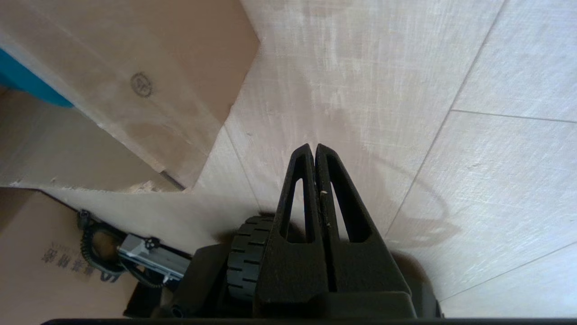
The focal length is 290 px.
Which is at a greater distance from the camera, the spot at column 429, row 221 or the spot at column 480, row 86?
the spot at column 429, row 221
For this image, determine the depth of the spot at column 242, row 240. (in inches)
16.4 inches
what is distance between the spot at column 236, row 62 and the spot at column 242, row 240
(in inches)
11.8 inches
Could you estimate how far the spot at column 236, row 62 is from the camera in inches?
6.8 inches
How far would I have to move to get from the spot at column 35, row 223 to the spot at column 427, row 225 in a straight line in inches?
32.1 inches
